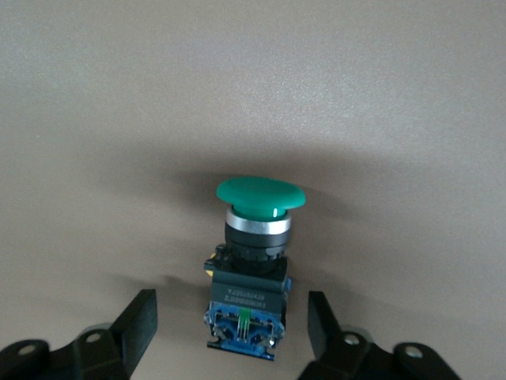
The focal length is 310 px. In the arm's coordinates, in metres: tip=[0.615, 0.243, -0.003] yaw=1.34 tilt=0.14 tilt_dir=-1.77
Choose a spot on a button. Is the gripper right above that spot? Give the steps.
Button: at (260, 199)
Where the gripper would land: (234, 302)
Offset right in the picture ≈ 0.018 m
Offset up in the picture ≈ 0.061 m
Picture right, in the arm's axes = (cos(yaw), sin(yaw)) = (cos(1.34), sin(1.34)) = (0.229, 0.973)
Picture up, in the arm's axes = (-sin(yaw), cos(yaw)) = (-0.973, 0.229)
Move = offset right · picture right + offset up · picture up = 0.018 · (0.229, 0.973) + 0.061 · (-0.973, 0.229) = (-0.055, 0.031) m
Goal = tip + move = (0.615, 0.243) + (-0.055, 0.031) = (0.560, 0.274) m
Length of the move = √((-0.055)² + 0.031²) = 0.063 m
Lined up (within 0.02 m)? 0.063 ≥ 0.02, so no
